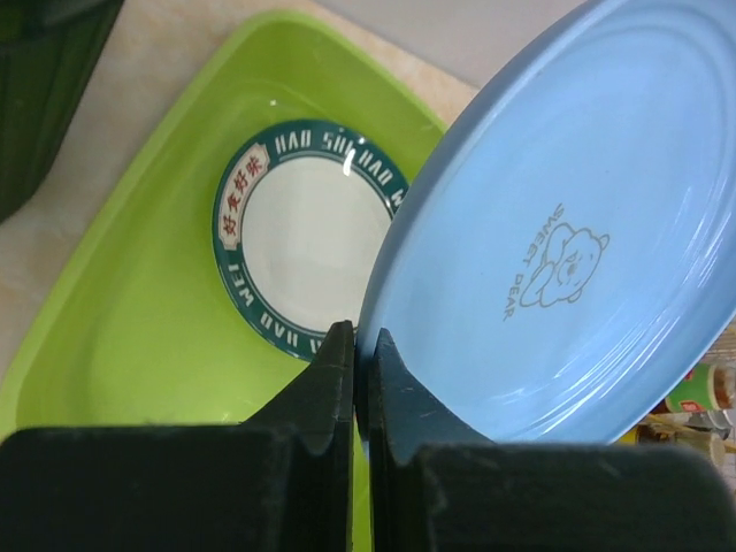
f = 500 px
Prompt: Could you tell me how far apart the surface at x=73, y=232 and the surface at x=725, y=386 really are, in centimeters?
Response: 47.0 centimeters

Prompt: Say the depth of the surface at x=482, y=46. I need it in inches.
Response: 20.2 inches

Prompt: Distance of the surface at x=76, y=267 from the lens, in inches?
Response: 9.6 inches

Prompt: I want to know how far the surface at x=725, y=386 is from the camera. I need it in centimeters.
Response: 36.5 centimeters

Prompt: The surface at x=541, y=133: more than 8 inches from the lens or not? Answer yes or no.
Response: no

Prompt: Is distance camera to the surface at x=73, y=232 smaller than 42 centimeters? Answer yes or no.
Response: yes

